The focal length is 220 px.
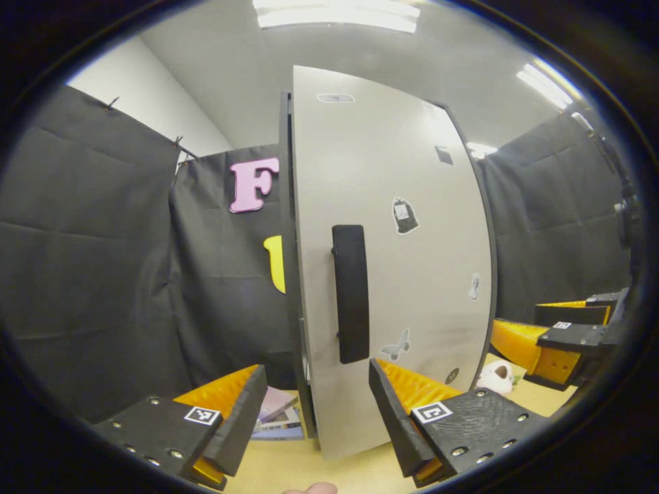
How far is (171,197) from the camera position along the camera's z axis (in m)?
0.91

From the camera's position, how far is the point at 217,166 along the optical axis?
1.04m

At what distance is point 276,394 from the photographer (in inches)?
21.83

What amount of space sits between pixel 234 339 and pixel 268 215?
68.0cm

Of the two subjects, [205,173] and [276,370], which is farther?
[205,173]

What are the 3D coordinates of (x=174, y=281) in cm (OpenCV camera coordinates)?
(-71.4, 18.3, 82.4)

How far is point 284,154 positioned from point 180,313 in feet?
3.01

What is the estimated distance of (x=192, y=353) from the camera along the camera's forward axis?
758 millimetres

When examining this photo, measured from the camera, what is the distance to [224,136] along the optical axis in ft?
7.09

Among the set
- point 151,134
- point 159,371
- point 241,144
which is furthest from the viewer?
point 241,144

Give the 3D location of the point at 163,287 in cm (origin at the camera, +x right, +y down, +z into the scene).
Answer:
(-74.5, 20.6, 76.6)

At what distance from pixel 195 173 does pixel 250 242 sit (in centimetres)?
59.8

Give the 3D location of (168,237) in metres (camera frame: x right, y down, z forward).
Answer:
(-0.785, -0.059, 0.867)

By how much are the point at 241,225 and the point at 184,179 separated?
1.638 feet

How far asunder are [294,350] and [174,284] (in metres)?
0.83

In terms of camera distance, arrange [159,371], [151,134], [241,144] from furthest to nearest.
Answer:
[241,144]
[151,134]
[159,371]

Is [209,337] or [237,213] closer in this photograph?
[209,337]

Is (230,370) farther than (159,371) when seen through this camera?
Yes

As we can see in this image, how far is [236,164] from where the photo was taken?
1038mm

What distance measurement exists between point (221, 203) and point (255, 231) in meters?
0.26

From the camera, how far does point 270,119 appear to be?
2.04m

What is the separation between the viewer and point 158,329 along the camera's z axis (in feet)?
2.19

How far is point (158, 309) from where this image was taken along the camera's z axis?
0.71m
